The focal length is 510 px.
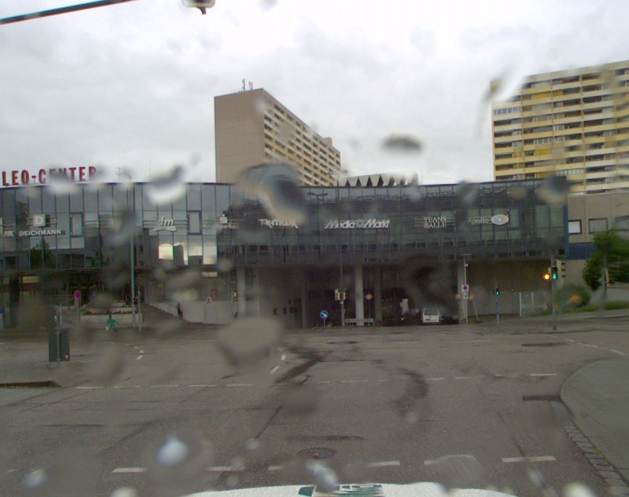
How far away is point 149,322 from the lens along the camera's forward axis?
4441 cm

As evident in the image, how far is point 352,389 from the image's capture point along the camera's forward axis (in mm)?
8373

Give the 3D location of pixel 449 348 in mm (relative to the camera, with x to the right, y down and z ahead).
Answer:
(4060, 2959, 15040)

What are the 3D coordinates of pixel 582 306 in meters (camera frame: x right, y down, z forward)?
(22.26, 4.75, 41.40)

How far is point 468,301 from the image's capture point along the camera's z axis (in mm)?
53477

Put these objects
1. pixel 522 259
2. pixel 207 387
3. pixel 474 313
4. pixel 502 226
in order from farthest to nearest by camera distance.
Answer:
pixel 474 313 → pixel 522 259 → pixel 502 226 → pixel 207 387

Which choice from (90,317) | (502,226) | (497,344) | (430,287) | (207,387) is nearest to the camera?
(207,387)

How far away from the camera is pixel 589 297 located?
44170mm

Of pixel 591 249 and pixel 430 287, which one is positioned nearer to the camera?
pixel 591 249

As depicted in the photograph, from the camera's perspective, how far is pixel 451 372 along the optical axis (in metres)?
9.80

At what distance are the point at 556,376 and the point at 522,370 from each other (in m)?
0.84

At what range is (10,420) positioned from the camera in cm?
682

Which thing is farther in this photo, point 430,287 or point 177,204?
point 430,287

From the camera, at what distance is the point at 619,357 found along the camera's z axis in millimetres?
11059

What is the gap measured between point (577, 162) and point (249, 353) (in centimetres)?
1178

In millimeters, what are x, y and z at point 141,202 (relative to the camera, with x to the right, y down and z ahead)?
(-14335, -3647, 43753)

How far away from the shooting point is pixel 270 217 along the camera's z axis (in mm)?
47859

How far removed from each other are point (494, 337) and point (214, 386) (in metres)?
12.6

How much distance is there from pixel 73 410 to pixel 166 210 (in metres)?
38.3

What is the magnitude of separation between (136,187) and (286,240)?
1322 cm

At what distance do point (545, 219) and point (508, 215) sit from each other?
3.20m

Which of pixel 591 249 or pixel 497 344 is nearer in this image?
pixel 497 344

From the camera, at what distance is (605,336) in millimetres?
16967
